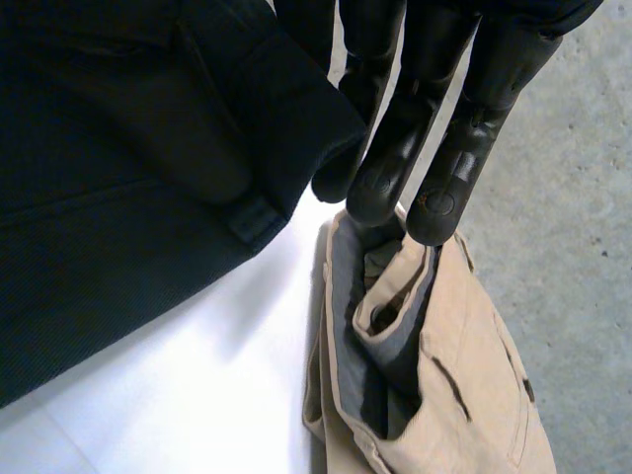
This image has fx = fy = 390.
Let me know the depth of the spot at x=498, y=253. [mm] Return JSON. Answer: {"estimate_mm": 597}
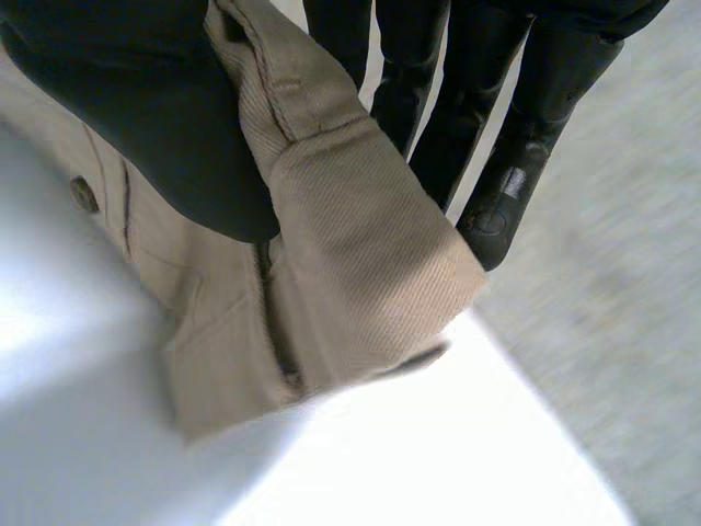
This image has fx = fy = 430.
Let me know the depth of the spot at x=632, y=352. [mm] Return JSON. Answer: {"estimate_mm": 507}
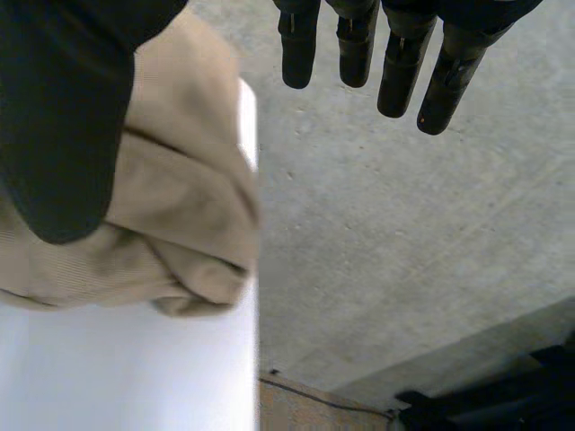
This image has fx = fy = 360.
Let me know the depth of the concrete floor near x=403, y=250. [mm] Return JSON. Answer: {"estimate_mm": 733}
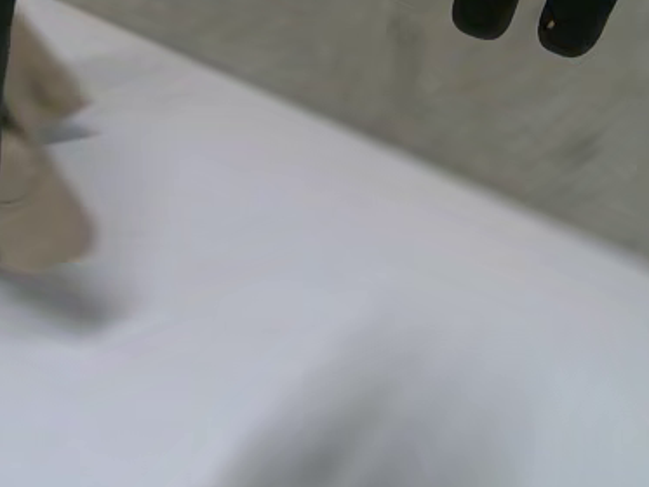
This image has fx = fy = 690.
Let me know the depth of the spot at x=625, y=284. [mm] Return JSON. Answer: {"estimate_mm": 554}
